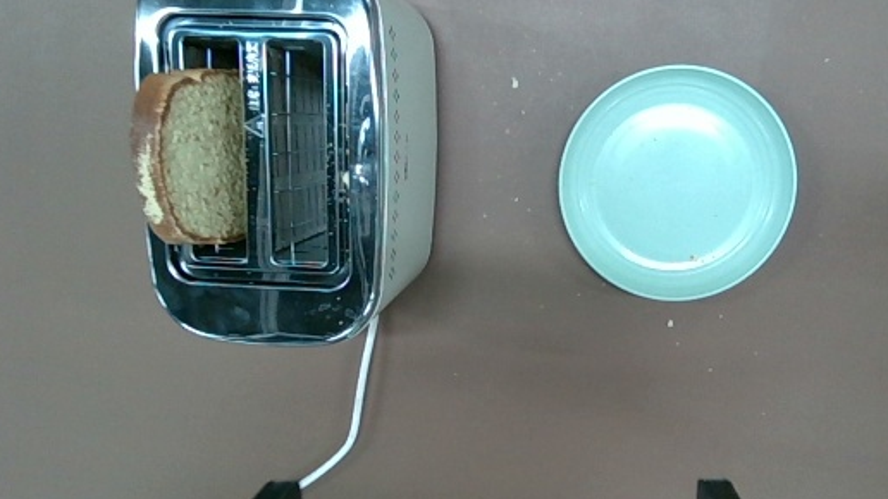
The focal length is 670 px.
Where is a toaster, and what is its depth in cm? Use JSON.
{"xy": [391, 129], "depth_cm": 42.1}
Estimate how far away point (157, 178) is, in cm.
36.4
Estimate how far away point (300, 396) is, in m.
0.63
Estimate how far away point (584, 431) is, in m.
0.62
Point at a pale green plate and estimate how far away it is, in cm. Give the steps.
Pixel: (678, 178)
Opposite edges: (558, 184), (797, 184)
Size in pixels = 797 - 558 = 239 px
Actual size ≈ 20.0 cm
Depth = focal length · actual size / size in pixels = 670 · 20.0 / 239 = 56.1 cm
